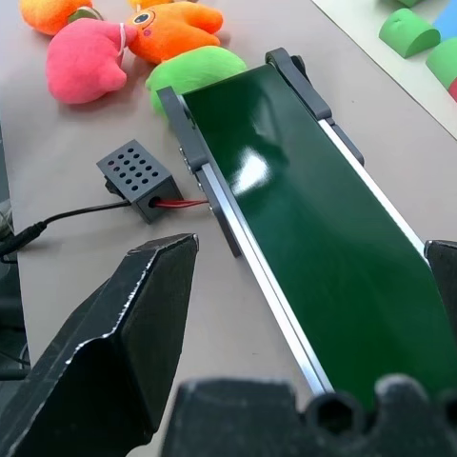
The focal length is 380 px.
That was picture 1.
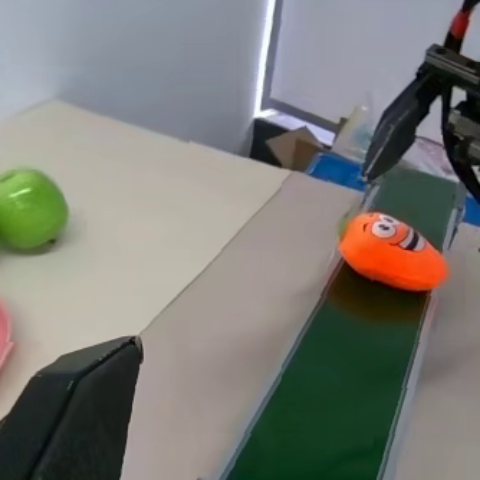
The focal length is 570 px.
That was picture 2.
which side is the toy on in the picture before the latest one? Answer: left
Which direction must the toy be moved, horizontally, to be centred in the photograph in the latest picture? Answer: left
